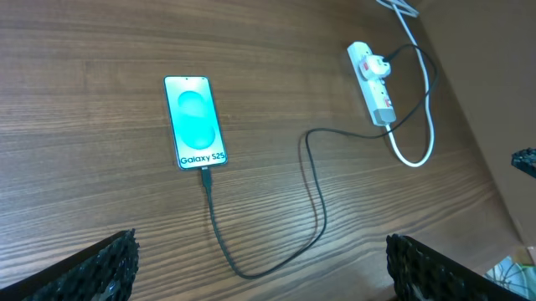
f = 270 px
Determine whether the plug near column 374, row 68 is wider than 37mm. yes
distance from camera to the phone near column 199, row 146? Roughly 386mm from the viewpoint.
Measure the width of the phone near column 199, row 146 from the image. Just about 68mm.
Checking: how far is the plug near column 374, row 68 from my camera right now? I'd estimate 574mm.
